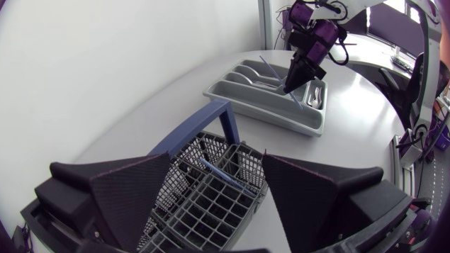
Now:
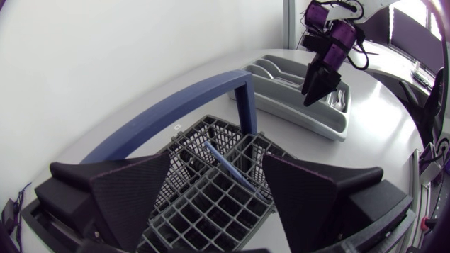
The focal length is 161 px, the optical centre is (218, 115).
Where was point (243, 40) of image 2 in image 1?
[221, 44]
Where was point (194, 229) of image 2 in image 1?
[201, 223]
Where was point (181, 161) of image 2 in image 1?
[180, 170]
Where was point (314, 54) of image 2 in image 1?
[292, 52]
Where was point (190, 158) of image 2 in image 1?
[188, 168]
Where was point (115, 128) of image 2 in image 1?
[110, 144]
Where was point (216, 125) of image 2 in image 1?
[206, 137]
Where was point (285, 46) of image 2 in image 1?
[262, 45]
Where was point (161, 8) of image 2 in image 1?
[141, 23]
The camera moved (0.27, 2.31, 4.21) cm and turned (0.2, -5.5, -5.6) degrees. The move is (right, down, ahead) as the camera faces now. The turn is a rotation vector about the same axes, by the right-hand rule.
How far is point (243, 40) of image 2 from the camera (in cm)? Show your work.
Match in image 1: (221, 44)
Lens distortion: too large to triangulate
Depth ≈ 86.1 cm
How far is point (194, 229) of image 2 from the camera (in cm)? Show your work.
Match in image 1: (201, 223)
Lens distortion: too large to triangulate
Depth ≈ 11.3 cm
